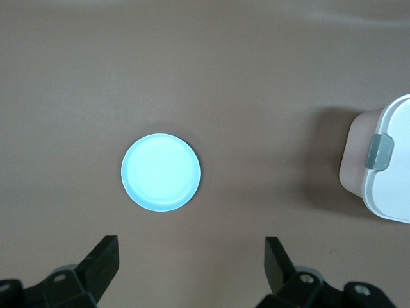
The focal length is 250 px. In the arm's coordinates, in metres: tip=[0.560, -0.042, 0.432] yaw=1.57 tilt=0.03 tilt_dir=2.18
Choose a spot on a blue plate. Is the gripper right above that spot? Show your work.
Blue plate: pixel (161, 173)
Where the gripper would land: (198, 170)
Error right in the picture ≈ -0.091 m
Error up in the picture ≈ -0.005 m
Picture right, in the arm's axes = (cos(yaw), sin(yaw)) = (cos(1.57), sin(1.57)) = (0.001, 1.000)
Picture up, in the arm's axes = (-sin(yaw), cos(yaw)) = (-1.000, 0.001)
Move = error right × picture right + error up × picture up = -0.091 × (0.001, 1.000) + (-0.005) × (-1.000, 0.001) = (0.005, -0.091) m
Target = tip + move = (0.560, -0.042) + (0.005, -0.091) = (0.565, -0.133) m
Distance to move = √(0.005² + (-0.091)²) = 0.091 m
Lined up (within 0.02 m)? 0.091 ≥ 0.02, so no
